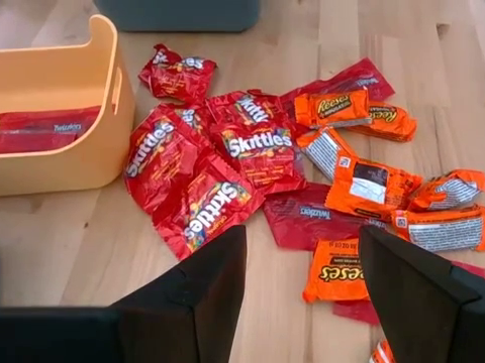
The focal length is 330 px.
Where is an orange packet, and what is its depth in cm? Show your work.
Pixel: (335, 278)
Opposite edges: (333, 240), (335, 300)
Size in the image = √((335 − 333)² + (300 − 240)²) = 60 px
Real size ≈ 4.4 cm
Depth = focal length × real size ÷ size in the image = 330 × 4.4 ÷ 60 = 24.2 cm
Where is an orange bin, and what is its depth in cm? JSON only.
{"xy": [62, 77], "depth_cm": 32.0}
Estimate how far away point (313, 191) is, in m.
0.28
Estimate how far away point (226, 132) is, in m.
0.29
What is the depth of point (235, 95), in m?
0.33
